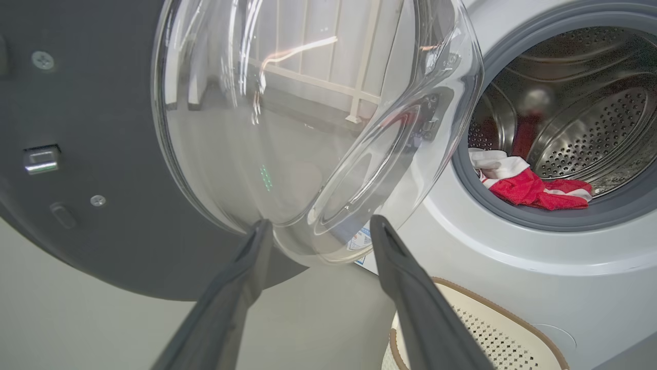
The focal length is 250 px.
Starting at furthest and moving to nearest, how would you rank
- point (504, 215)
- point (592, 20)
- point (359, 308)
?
point (359, 308) > point (504, 215) > point (592, 20)

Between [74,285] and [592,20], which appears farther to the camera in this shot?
[74,285]

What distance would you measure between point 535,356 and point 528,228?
0.782 ft

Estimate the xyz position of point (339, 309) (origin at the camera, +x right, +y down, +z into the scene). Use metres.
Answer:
(0.025, 0.289, 0.553)

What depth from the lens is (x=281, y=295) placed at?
1.833ft

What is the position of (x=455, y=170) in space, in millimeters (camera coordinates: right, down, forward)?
(230, -16, 450)

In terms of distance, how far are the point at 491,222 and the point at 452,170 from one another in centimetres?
12.2

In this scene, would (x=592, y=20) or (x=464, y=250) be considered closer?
(x=592, y=20)

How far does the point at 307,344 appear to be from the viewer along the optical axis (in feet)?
1.575

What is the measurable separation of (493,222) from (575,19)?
0.324 metres

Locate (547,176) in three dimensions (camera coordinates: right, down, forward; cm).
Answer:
(57.6, -0.9, 63.8)

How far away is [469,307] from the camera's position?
0.494 m

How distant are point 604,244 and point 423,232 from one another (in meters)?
0.281

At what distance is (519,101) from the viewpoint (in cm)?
60.0

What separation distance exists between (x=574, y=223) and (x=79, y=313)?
2.904 ft

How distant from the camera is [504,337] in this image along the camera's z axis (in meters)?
0.471

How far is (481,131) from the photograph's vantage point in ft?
2.155

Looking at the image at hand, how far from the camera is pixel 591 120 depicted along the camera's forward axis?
546mm

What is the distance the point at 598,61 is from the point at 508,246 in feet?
1.423

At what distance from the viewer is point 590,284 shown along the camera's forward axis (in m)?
0.392

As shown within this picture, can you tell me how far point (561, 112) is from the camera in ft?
1.867

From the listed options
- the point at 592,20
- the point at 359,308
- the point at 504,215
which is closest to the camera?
the point at 592,20

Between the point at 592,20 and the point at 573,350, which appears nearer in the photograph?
the point at 592,20
